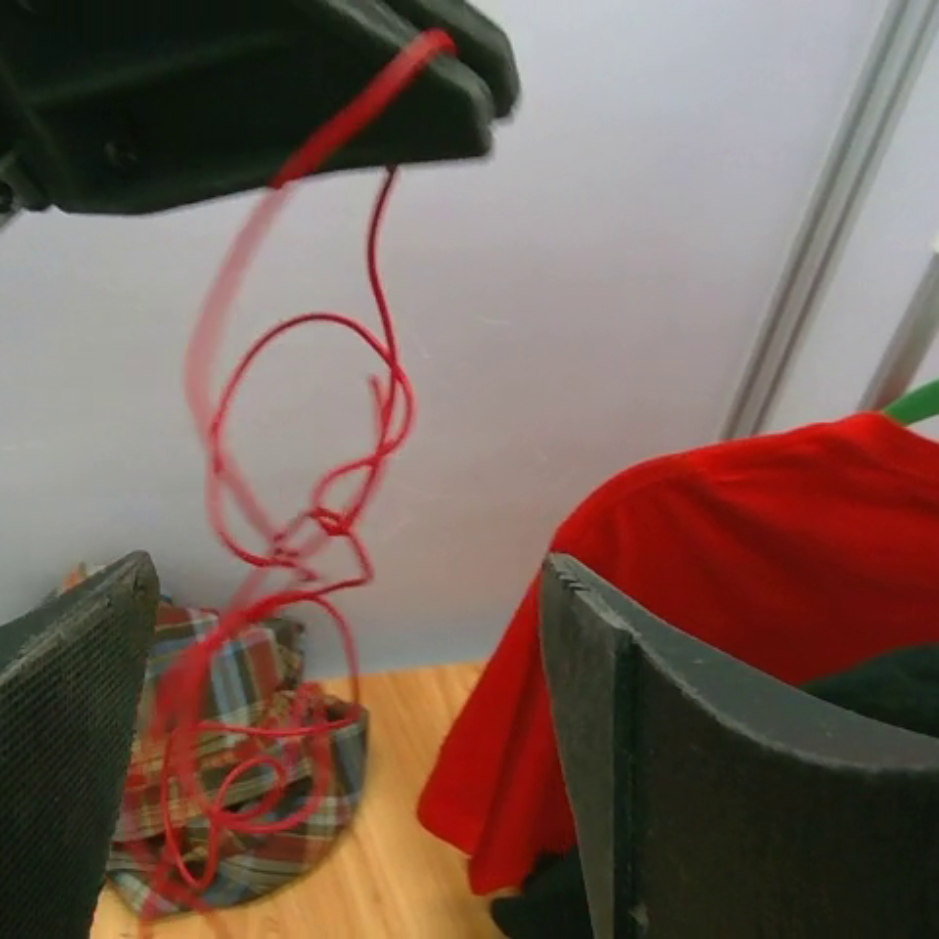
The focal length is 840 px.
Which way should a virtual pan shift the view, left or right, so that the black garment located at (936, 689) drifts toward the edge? Left.
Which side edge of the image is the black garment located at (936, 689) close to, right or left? Right.
